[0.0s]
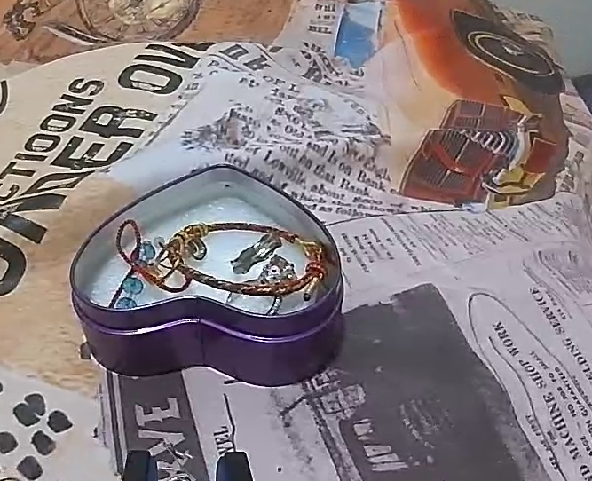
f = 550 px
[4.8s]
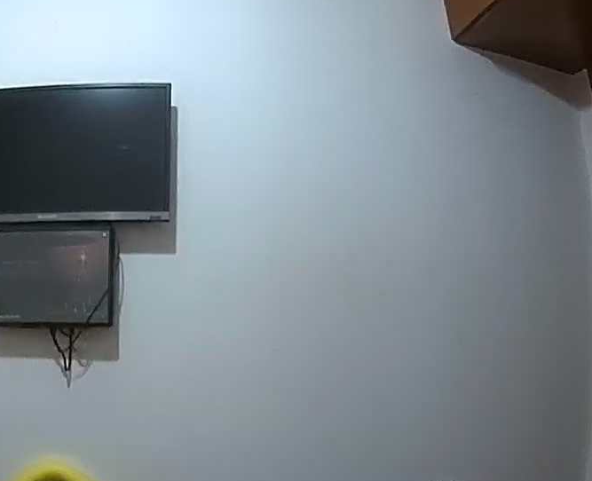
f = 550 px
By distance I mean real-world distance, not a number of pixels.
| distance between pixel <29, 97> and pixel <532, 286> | 186.6 cm |
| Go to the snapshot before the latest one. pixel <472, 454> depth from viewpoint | 17.0 cm |
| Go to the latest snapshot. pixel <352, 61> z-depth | 189.7 cm |
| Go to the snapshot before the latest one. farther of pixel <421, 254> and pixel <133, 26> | pixel <133, 26> |
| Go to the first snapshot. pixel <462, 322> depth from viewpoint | 22.0 cm |
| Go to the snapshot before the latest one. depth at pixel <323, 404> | 18.7 cm |
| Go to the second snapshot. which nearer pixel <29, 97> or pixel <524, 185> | pixel <29, 97> |
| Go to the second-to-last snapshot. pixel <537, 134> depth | 40.6 cm |
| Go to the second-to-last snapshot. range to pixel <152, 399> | 18.5 cm |
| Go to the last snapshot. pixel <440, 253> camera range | 187.1 cm |
